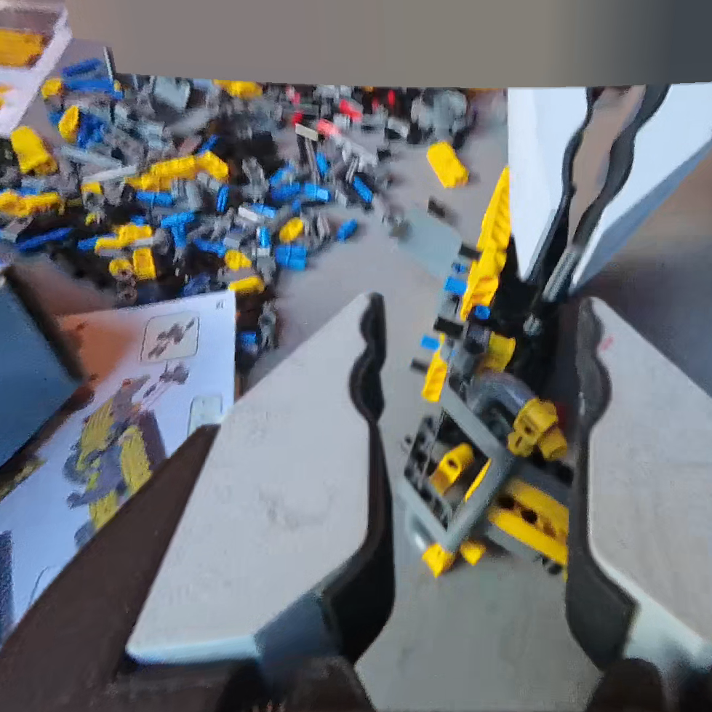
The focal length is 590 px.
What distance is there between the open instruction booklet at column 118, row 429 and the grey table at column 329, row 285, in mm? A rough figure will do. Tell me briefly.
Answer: 107 millimetres
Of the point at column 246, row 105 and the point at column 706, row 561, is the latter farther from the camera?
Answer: no
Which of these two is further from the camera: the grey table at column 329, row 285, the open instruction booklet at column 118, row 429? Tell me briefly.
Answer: That's the grey table.
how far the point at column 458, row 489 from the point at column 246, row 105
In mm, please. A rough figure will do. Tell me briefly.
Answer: roughly 289 millimetres
